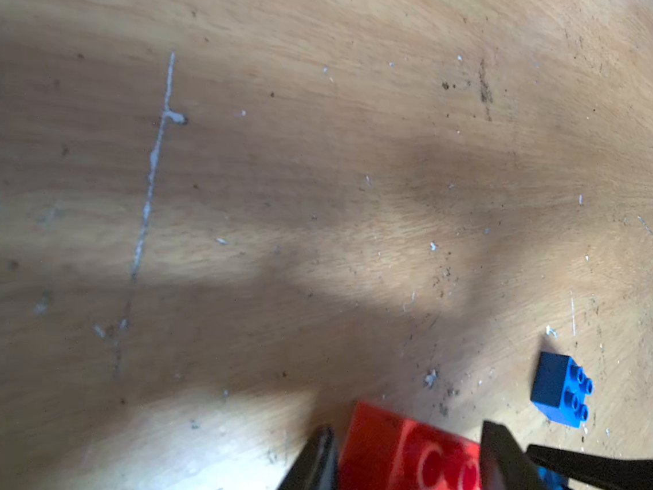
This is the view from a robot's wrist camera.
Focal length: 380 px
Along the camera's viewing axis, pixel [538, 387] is 22.7 cm out.
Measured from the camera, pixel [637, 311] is 35.6 cm away.
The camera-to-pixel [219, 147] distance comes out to 12.6 cm.
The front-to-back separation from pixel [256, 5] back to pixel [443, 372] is 4.8 cm.
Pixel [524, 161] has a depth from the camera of 23.1 cm.
